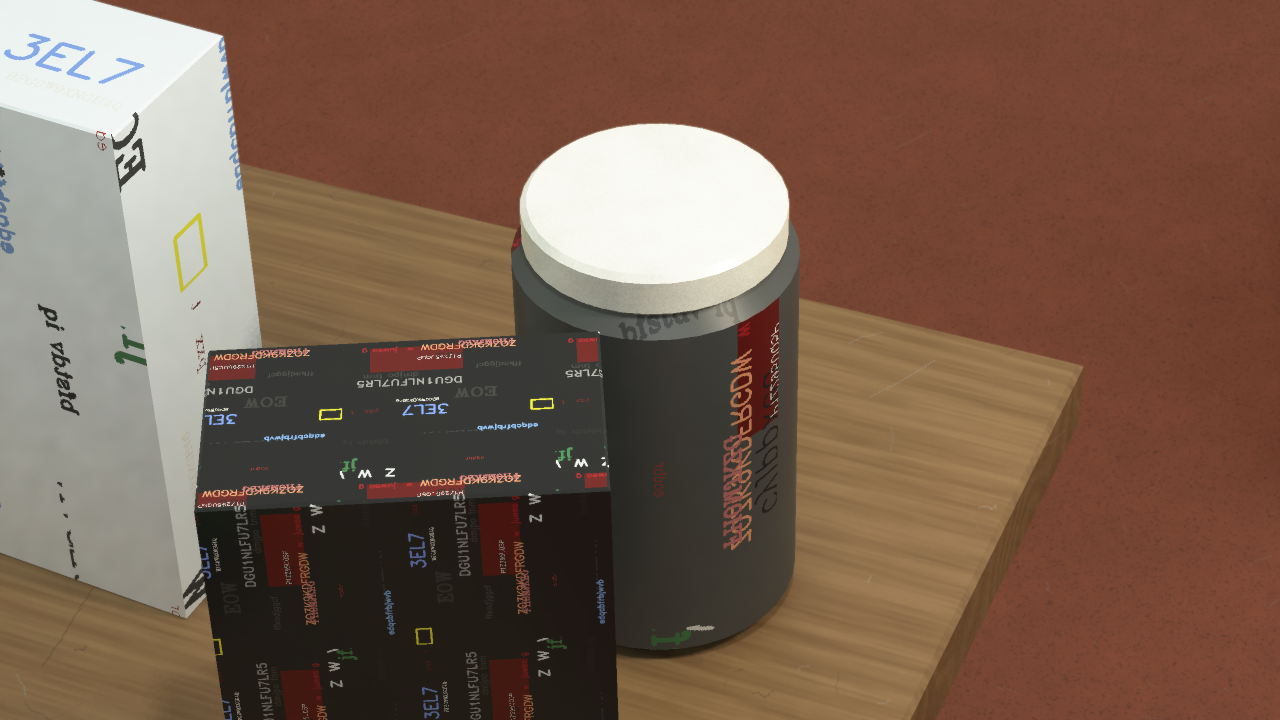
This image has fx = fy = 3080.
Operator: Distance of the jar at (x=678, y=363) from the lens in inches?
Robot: 35.5 inches.
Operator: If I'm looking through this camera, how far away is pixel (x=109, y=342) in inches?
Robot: 36.7 inches.
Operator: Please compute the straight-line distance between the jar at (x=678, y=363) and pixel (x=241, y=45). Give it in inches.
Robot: 61.3 inches.
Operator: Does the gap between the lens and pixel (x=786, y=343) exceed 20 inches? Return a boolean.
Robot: True
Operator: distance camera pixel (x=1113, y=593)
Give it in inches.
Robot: 75.0 inches.
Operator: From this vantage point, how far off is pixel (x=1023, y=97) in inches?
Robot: 91.6 inches.
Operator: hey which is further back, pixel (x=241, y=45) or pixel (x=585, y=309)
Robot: Pixel (x=241, y=45).
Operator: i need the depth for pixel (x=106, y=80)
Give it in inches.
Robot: 35.4 inches.
